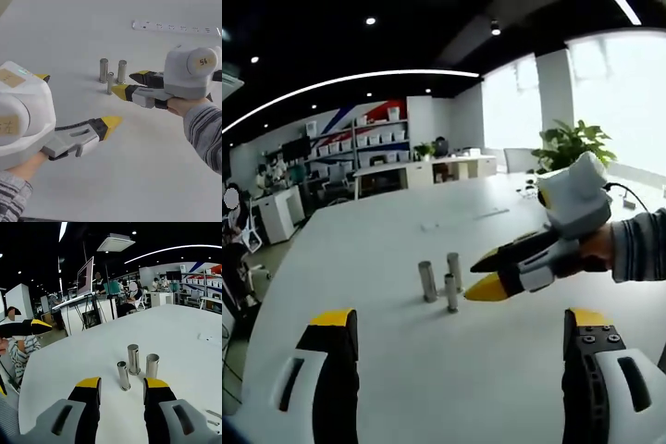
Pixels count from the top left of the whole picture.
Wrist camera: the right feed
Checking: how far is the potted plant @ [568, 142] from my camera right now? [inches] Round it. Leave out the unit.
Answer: 28
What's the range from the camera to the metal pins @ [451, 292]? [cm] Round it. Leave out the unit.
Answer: 25
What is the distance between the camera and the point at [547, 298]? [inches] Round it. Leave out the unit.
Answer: 10
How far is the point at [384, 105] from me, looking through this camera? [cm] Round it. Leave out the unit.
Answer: 461
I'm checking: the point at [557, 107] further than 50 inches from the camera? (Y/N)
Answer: Y
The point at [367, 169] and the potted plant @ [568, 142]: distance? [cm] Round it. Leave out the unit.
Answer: 323
